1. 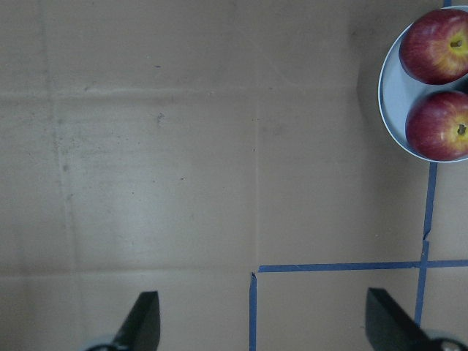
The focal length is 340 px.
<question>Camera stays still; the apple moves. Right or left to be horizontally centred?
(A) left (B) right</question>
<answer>A</answer>
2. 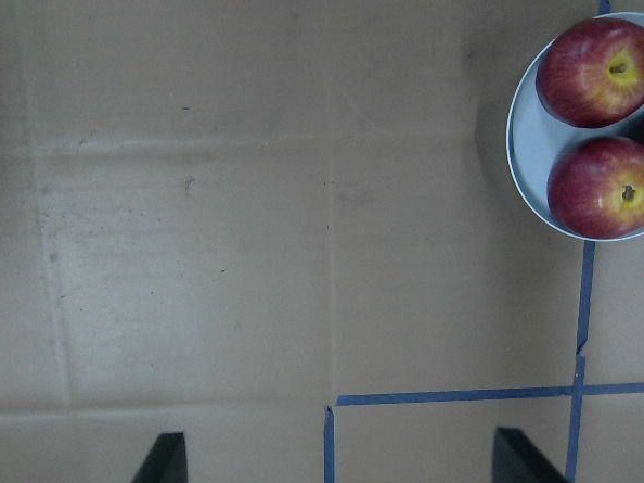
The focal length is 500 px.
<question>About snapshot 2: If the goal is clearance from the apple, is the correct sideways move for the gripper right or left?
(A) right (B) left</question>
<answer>B</answer>
